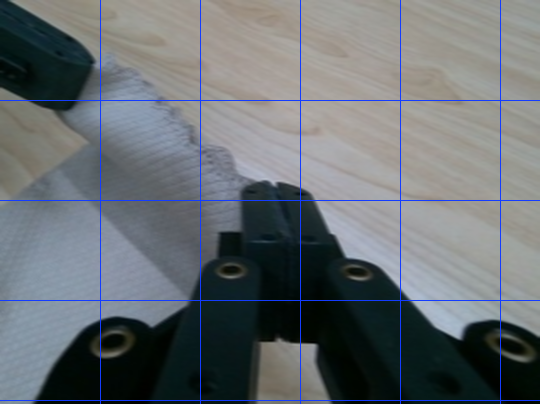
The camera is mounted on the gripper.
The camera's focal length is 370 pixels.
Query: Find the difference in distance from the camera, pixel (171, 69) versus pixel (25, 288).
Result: Around 0.070 meters
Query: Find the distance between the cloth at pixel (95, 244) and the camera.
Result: Around 0.155 meters
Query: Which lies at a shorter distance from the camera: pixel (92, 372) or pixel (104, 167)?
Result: Pixel (92, 372)
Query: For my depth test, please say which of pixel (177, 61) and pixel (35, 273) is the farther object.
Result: Pixel (177, 61)
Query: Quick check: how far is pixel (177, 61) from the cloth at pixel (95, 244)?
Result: Around 0.123 meters
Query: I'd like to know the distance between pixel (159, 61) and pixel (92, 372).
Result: Around 0.205 meters
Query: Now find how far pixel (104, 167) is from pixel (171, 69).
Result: Around 0.076 meters
